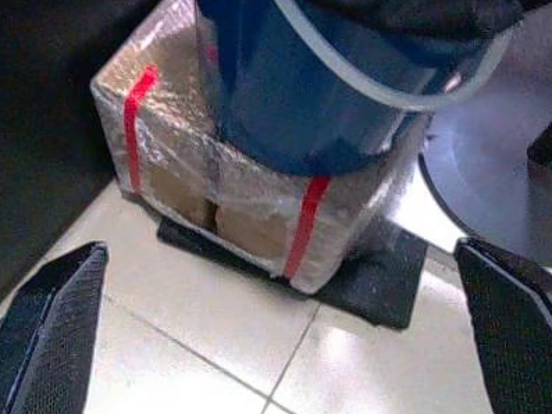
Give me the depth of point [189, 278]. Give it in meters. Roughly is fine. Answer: Roughly 0.79 m.
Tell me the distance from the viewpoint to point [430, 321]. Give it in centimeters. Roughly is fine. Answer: Depth: 81 cm.
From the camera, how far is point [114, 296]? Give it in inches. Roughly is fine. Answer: It's roughly 30 in from the lens.
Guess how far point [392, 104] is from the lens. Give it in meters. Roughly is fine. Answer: Somewhere near 0.38 m.
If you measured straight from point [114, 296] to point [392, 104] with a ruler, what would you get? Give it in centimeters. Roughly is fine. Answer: Roughly 52 cm.
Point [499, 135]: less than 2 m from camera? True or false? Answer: true
